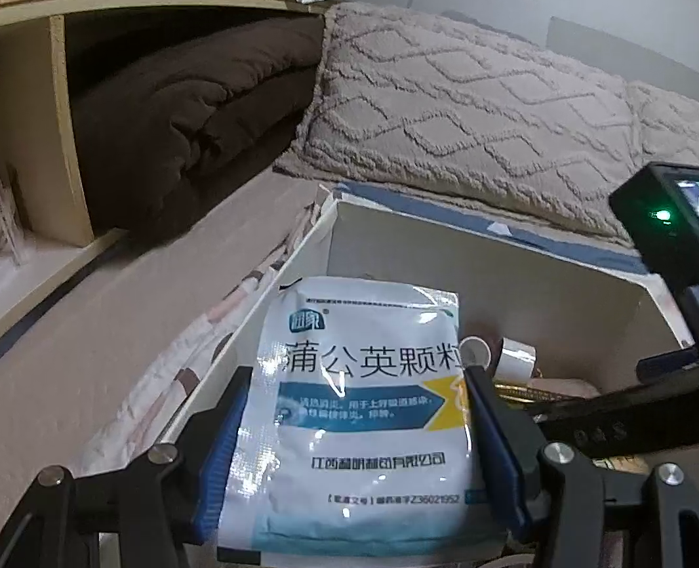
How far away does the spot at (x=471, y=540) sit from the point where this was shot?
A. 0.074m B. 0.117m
A
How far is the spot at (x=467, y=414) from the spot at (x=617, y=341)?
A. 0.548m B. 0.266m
B
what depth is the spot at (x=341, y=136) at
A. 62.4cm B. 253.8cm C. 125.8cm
A
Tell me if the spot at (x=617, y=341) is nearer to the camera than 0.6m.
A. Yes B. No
A
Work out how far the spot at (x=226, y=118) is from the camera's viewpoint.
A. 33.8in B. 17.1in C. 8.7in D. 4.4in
B
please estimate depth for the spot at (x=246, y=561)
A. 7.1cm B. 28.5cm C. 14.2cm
A
